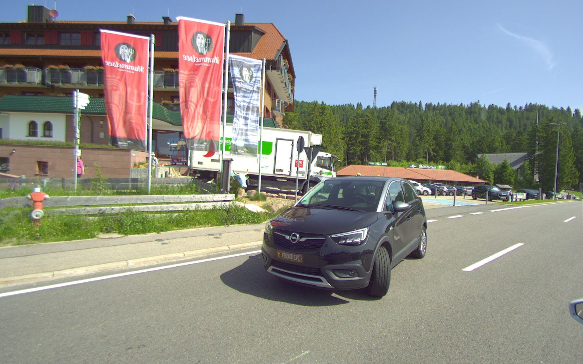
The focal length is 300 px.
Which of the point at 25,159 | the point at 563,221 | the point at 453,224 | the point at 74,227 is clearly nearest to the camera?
the point at 74,227

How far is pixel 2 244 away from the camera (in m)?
5.51

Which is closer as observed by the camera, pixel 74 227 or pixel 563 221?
pixel 74 227

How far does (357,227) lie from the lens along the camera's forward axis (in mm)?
3614

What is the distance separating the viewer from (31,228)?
615 centimetres

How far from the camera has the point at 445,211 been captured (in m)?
14.6

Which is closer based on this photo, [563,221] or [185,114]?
[185,114]

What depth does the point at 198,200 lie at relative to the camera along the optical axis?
8.79 metres

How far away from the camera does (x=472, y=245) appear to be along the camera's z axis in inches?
284

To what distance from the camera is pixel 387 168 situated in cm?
7960

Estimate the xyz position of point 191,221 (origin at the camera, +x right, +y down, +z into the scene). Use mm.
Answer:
(-2834, 1009, 8318)

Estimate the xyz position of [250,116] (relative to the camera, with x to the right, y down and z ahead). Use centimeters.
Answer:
(-188, -282, 1290)

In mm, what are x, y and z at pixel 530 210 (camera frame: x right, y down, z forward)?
(13832, 1456, 17436)

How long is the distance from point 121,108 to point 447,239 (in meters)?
11.3

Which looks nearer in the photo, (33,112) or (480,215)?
(480,215)

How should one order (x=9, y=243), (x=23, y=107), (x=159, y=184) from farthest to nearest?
1. (x=23, y=107)
2. (x=159, y=184)
3. (x=9, y=243)

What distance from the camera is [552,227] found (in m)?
10.6

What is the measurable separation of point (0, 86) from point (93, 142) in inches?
786

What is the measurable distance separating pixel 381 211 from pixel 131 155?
65.7 feet

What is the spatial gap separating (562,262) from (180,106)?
10.1 m

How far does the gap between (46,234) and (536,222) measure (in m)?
15.7

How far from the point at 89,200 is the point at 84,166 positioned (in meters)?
11.4

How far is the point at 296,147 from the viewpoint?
11.0 metres
